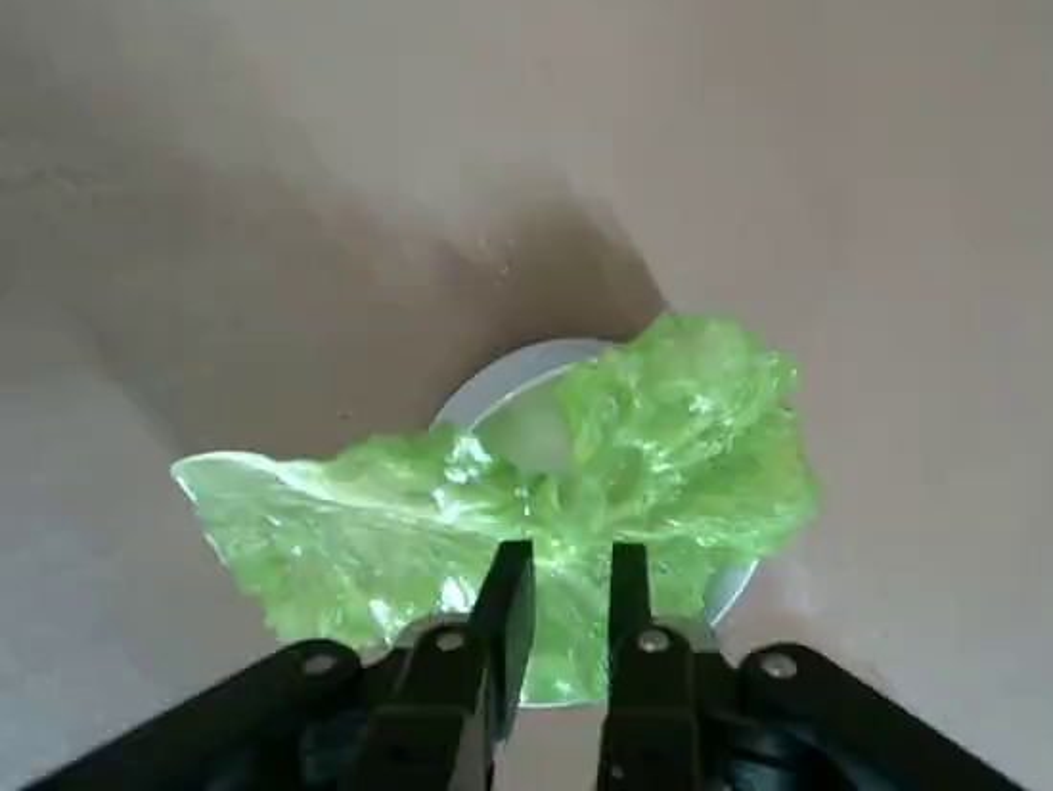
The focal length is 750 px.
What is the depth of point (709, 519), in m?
0.165
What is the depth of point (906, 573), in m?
0.349
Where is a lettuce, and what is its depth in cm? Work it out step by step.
Position in the image: (575, 483)
Edge pixels: (267, 617), (804, 458)
Span in the image = sqrt((804 - 267)**2 + (617 - 458)**2) = 560 px
True span ~ 12.6 cm
Depth = focal length * true span / span in the image = 750 * 12.6 / 560 = 16.9 cm
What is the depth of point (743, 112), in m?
0.236
